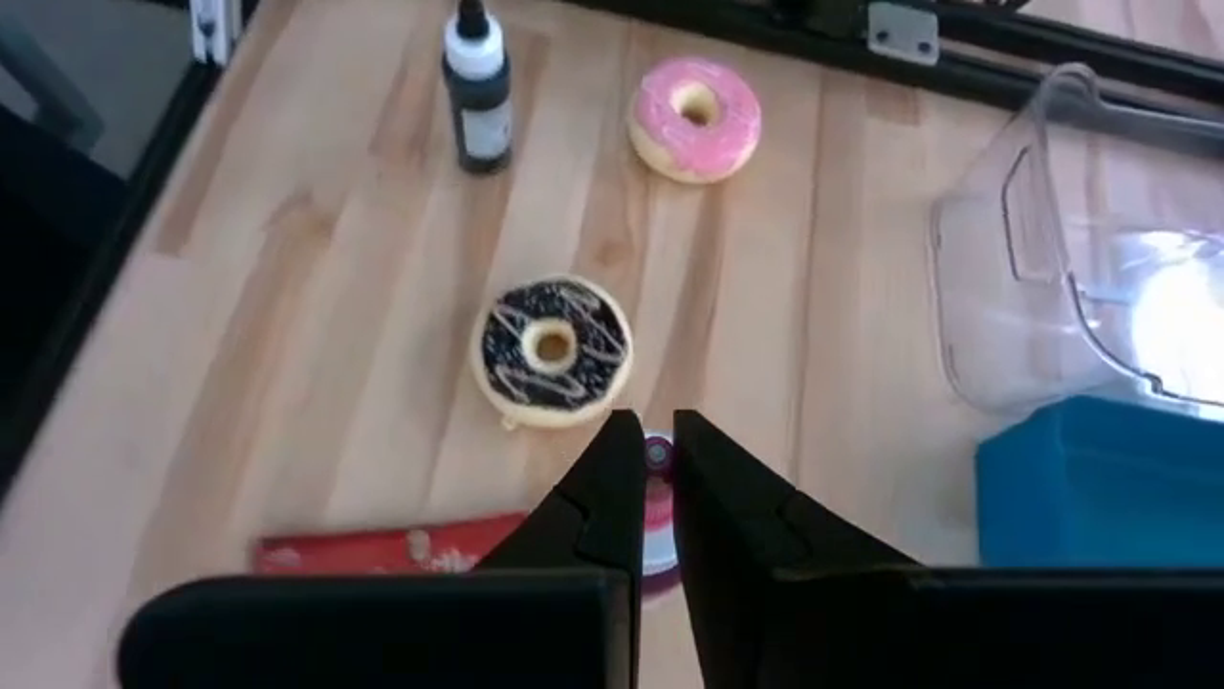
- If an outpainting tool extended the scene outward past the pink donut at pixel (695, 121), away from the small bottle at pixel (473, 48), which border would grow, left or right?
- Right.
- Which would be the incorrect pick if the instruction was 'take the one on the right in this view', the small bottle at pixel (473, 48) or the pink donut at pixel (695, 121)?
- The small bottle.
- If the screen darkens row by row starting at the bottom, which of the pink donut at pixel (695, 121) or the chocolate donut at pixel (555, 341) goes dark first?
- The chocolate donut.
